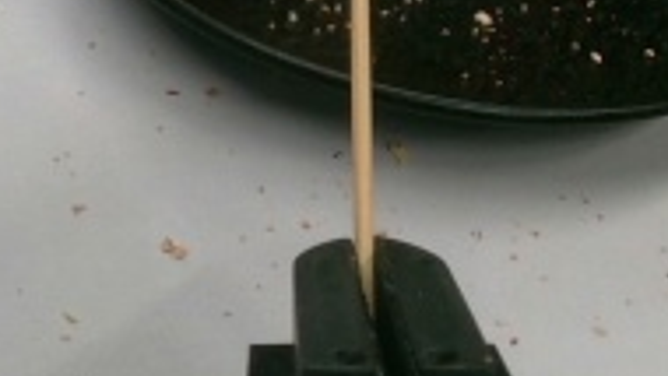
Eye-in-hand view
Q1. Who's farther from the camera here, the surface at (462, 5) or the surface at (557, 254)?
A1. the surface at (462, 5)

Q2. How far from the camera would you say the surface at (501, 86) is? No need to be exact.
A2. around 17 cm

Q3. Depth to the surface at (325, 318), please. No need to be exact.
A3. around 9 cm

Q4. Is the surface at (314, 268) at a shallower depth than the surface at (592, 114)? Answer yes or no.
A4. yes

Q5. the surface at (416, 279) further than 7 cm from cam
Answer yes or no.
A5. yes

